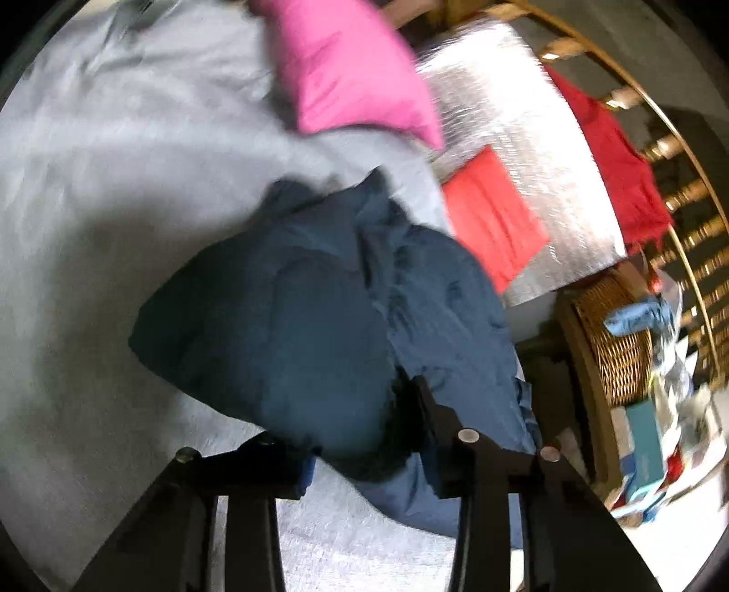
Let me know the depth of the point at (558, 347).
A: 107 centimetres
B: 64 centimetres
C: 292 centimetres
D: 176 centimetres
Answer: A
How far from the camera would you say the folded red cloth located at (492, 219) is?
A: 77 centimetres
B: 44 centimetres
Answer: A
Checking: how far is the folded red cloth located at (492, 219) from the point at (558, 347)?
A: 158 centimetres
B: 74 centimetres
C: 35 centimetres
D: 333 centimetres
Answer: B
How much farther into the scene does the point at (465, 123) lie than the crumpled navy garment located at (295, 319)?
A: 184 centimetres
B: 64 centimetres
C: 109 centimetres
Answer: B
